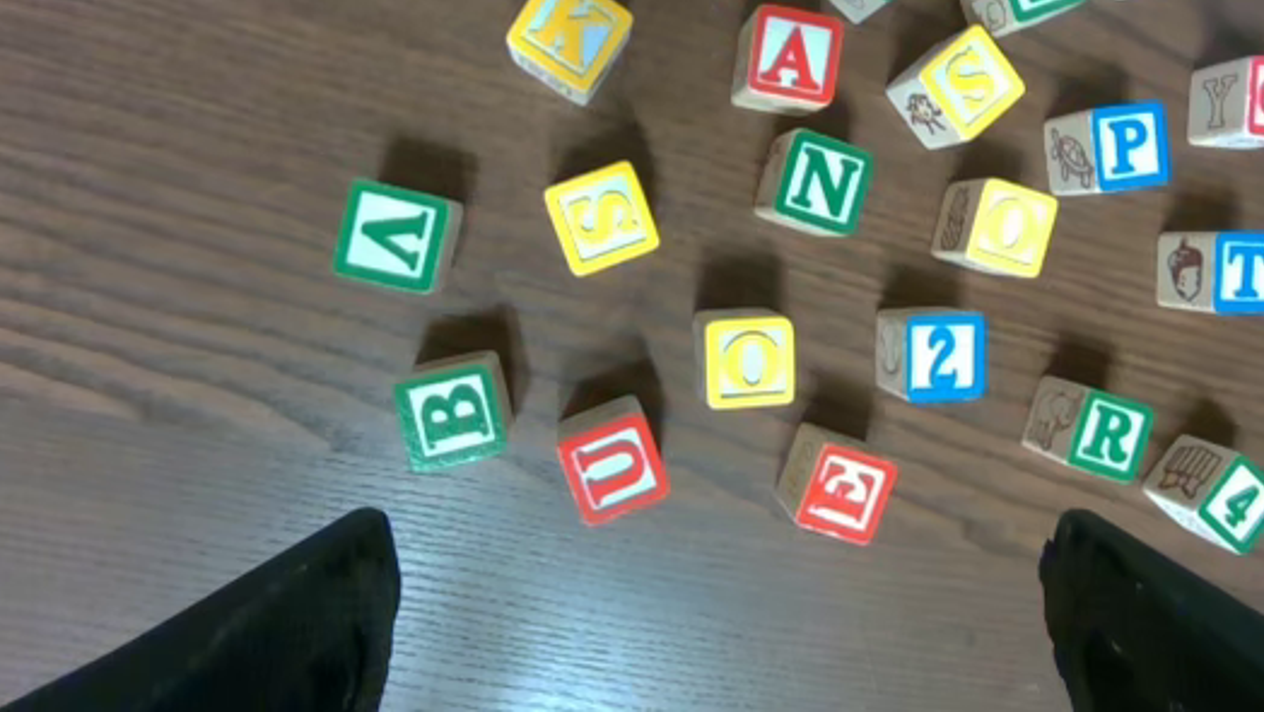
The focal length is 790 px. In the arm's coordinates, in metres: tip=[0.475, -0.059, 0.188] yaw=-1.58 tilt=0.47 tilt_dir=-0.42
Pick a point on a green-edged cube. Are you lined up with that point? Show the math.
Green-edged cube: pixel (401, 225)
Where the gripper would land: (605, 356)
Offset right in the image ≈ -0.064 m
Offset up in the image ≈ 0.044 m
Image right, in the arm's axes = (cos(yaw), sin(yaw)) = (cos(-1.58), sin(-1.58)) = (-0.009, -1.000)
Image up, in the arm's axes = (-sin(yaw), cos(yaw)) = (1.000, -0.009)
Move = offset right × image right + offset up × image up = -0.064 × (-0.009, -1.000) + 0.044 × (1.000, -0.009) = (0.045, 0.064) m
Goal = tip + move = (0.475, -0.059) + (0.045, 0.064) = (0.520, 0.005) m
Distance to move = √(0.045² + 0.064²) = 0.078 m
Lined up (within 0.02 m)? 0.078 ≥ 0.02, so no
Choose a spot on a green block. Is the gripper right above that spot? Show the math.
Green block: pixel (454, 401)
Where the gripper would land: (605, 356)
Offset right in the image ≈ -0.049 m
Offset up in the image ≈ -0.010 m
Image right, in the arm's axes = (cos(yaw), sin(yaw)) = (cos(-1.58), sin(-1.58)) = (-0.009, -1.000)
Image up, in the arm's axes = (-sin(yaw), cos(yaw)) = (1.000, -0.009)
Move = offset right × image right + offset up × image up = -0.049 × (-0.009, -1.000) + (-0.010) × (1.000, -0.009) = (-0.010, 0.049) m
Goal = tip + move = (0.475, -0.059) + (-0.010, 0.049) = (0.465, -0.010) m
Distance to move = √((-0.010)² + 0.049²) = 0.050 m
Lined up (within 0.02 m)? 0.050 ≥ 0.02, so no
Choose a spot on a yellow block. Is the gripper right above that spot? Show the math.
Yellow block: pixel (599, 208)
Where the gripper would land: (605, 356)
Offset right in the image ≈ -0.004 m
Offset up in the image ≈ 0.051 m
Image right, in the arm's axes = (cos(yaw), sin(yaw)) = (cos(-1.58), sin(-1.58)) = (-0.009, -1.000)
Image up, in the arm's axes = (-sin(yaw), cos(yaw)) = (1.000, -0.009)
Move = offset right × image right + offset up × image up = -0.004 × (-0.009, -1.000) + 0.051 × (1.000, -0.009) = (0.051, 0.004) m
Goal = tip + move = (0.475, -0.059) + (0.051, 0.004) = (0.526, -0.055) m
Distance to move = √(0.051² + 0.004²) = 0.051 m
Lined up (within 0.02 m)? 0.051 ≥ 0.02, so no
